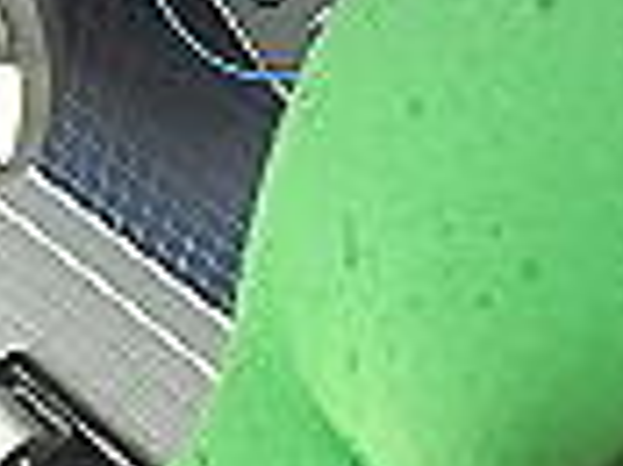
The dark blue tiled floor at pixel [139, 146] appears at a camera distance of 105.0 cm.
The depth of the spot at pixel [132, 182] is 109.2 cm.
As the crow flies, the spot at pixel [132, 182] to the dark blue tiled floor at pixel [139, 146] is 7.3 cm.
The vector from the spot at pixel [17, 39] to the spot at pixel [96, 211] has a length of 63.3 cm.
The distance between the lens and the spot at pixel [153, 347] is 99.7 cm.
